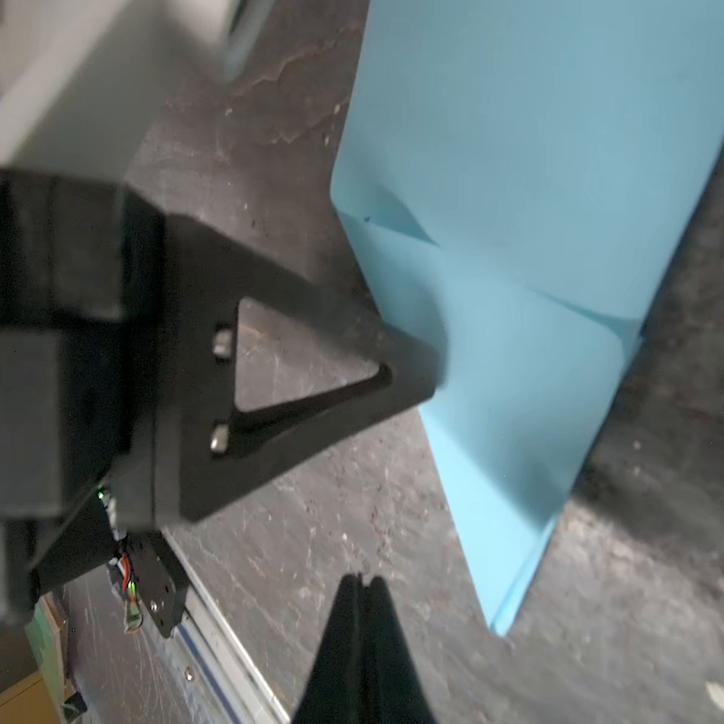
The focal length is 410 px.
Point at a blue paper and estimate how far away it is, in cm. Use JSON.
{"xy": [538, 123], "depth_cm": 10.0}
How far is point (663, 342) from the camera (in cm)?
9.2
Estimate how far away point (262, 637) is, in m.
0.234
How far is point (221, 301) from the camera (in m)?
0.089
